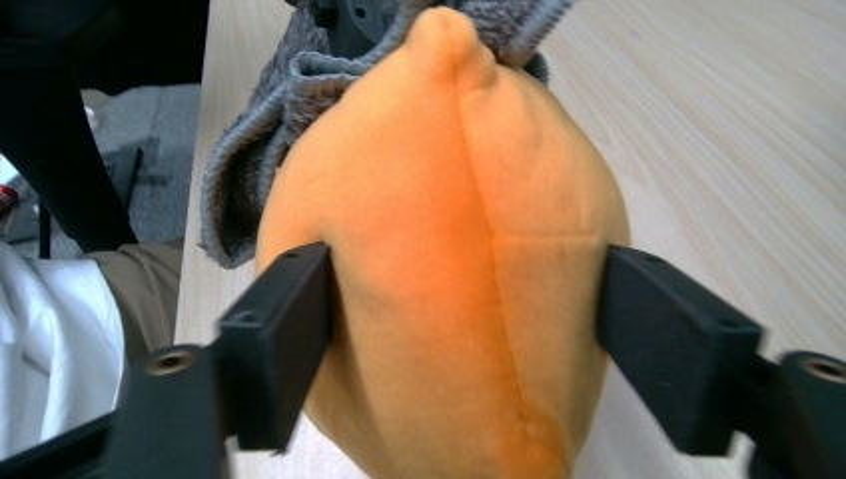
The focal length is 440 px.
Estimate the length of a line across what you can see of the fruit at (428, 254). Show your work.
Real size ≈ 8.5 cm
Endpoints: (305, 133), (591, 414)
Size in pixels = √((591 - 305)² + (414 - 133)²) = 401 px
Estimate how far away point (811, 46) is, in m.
0.321
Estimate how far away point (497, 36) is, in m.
0.108
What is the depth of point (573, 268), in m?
0.087
